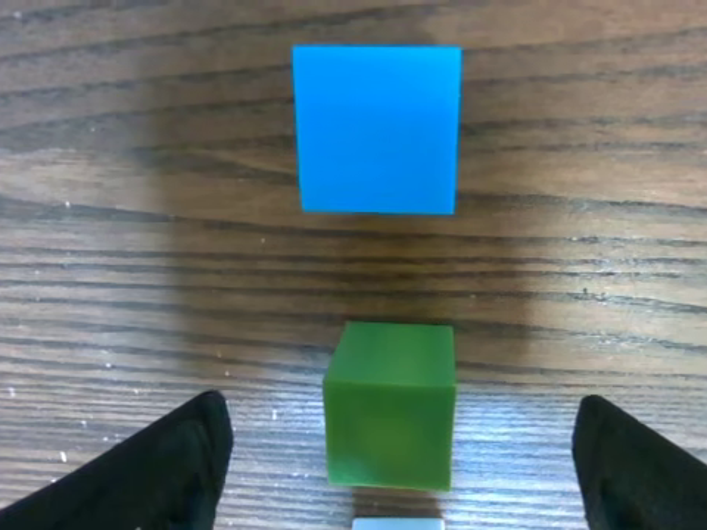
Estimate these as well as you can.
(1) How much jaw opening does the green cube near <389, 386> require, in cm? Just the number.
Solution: 2.6
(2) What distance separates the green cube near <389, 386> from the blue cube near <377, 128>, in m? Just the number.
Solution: 0.048
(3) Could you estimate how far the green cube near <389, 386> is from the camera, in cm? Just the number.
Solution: 9.2
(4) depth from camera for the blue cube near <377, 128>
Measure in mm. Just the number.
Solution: 75
